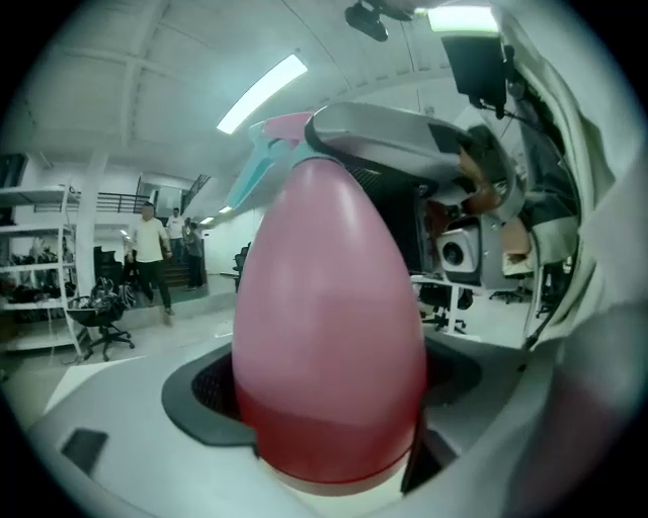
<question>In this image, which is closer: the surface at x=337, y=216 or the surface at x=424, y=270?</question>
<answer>The surface at x=337, y=216</answer>
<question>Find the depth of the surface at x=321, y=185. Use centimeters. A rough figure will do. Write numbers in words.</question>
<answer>Six centimetres</answer>
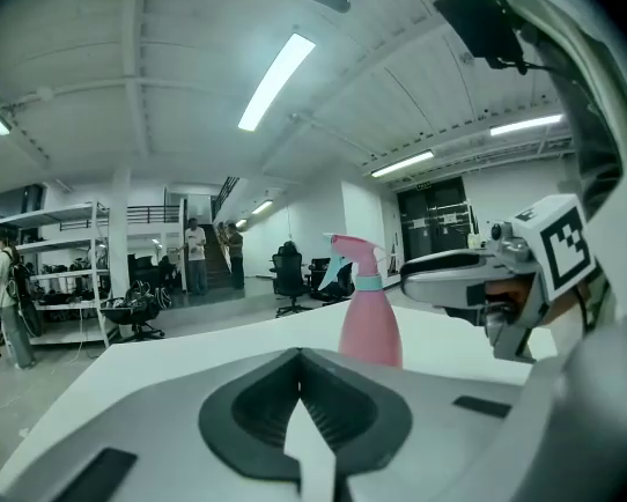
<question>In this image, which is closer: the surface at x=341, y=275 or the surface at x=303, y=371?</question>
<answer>The surface at x=303, y=371</answer>
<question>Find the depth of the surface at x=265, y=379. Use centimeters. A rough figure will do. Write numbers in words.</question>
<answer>Seven centimetres</answer>
